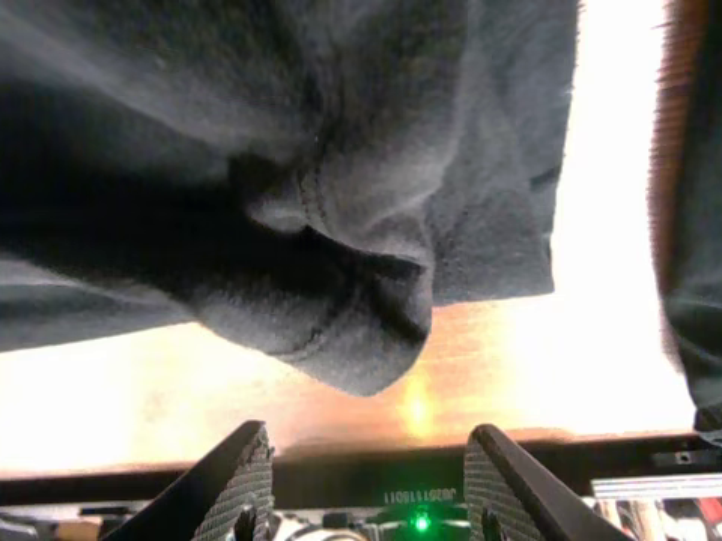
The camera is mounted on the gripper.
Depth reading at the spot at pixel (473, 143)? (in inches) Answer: ~3.9 inches
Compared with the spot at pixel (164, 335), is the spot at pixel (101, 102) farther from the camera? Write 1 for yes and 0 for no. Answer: 0
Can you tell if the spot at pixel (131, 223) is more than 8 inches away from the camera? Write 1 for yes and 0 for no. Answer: 0
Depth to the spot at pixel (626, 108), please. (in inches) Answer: ~3.8 inches
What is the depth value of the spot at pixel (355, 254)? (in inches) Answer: ~4.3 inches
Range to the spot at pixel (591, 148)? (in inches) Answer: ~4.1 inches
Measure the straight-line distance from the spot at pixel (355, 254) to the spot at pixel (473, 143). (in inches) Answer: ~1.4 inches
